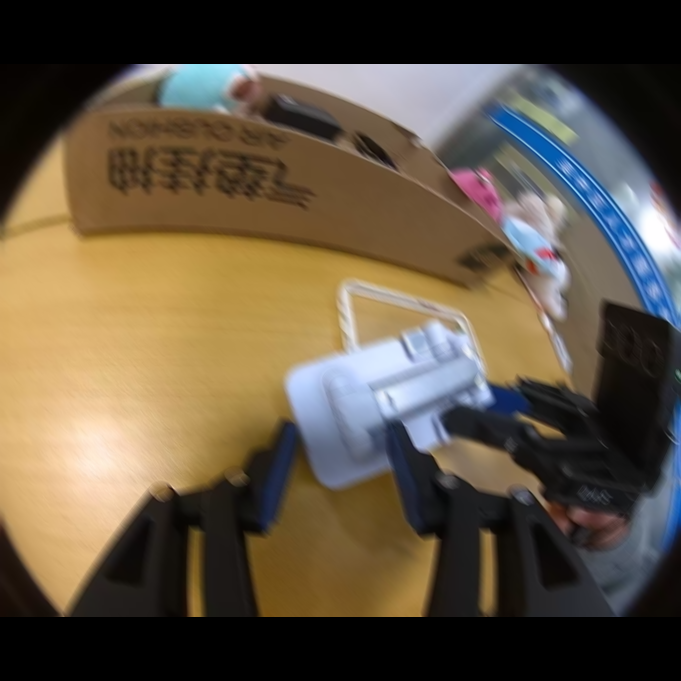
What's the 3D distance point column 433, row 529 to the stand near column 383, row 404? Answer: I'd say 63 millimetres.
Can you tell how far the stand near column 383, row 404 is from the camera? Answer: Roughly 117 millimetres.
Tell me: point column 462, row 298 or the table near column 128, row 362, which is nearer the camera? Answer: The closer one is the table near column 128, row 362.
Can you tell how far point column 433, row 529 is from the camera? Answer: Maybe 60 millimetres.
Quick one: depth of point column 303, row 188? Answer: Its depth is about 130 millimetres.
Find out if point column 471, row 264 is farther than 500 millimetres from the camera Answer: No
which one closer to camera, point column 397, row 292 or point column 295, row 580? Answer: Point column 295, row 580 is in front.
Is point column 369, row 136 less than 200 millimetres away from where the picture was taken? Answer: No
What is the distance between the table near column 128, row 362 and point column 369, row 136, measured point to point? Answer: Straight line: 503 millimetres.
